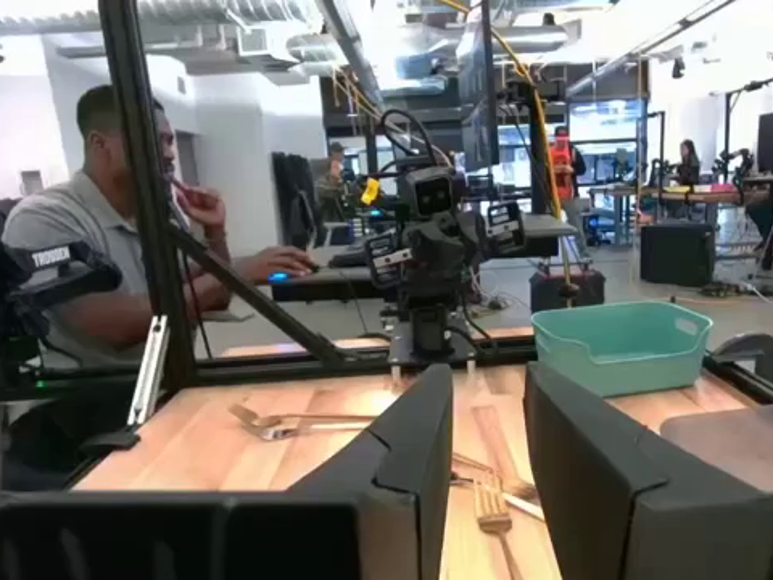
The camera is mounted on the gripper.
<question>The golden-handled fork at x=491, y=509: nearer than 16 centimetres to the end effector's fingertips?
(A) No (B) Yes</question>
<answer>A</answer>
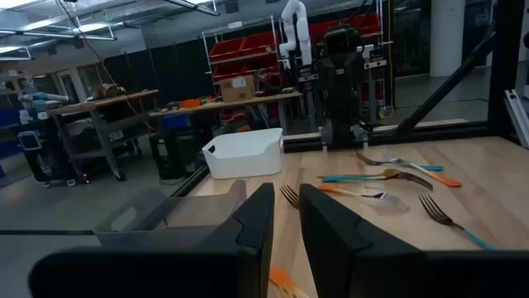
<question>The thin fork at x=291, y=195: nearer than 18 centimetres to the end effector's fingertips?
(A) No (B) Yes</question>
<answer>A</answer>
